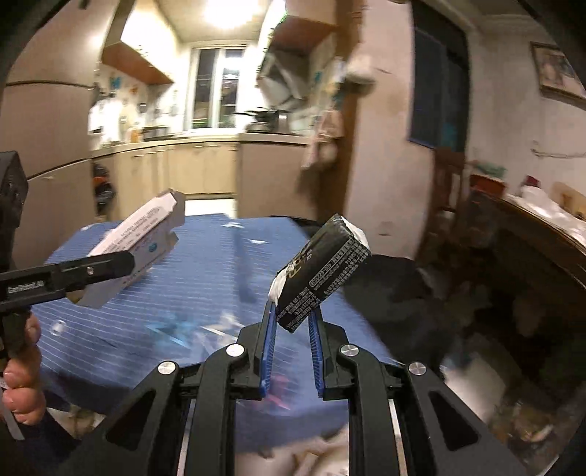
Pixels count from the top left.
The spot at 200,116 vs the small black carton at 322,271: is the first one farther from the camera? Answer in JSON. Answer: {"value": true}
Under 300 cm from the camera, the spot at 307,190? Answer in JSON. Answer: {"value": true}
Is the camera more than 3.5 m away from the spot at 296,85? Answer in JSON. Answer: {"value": false}
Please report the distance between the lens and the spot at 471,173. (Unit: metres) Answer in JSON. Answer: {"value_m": 1.22}
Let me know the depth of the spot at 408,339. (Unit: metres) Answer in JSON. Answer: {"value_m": 0.77}
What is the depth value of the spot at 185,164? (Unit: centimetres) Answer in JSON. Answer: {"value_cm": 242}
